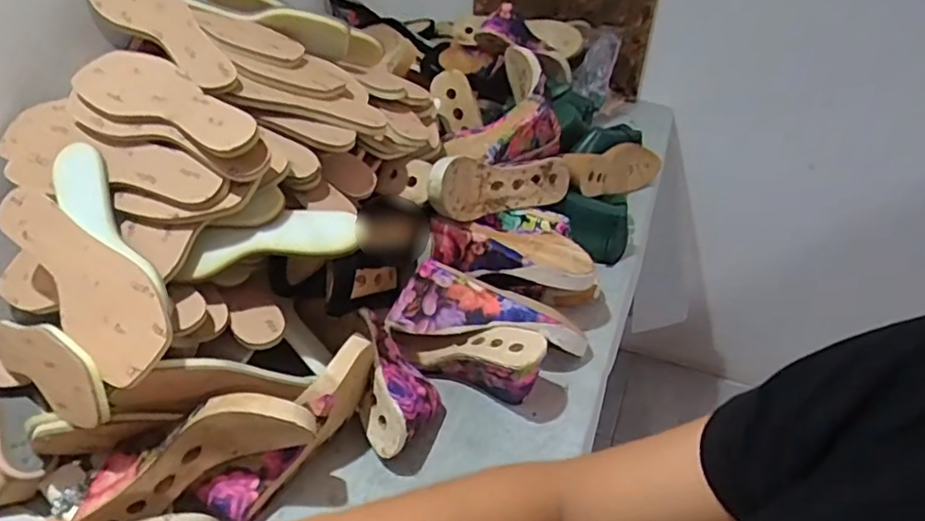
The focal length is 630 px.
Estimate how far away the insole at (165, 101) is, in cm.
63.6
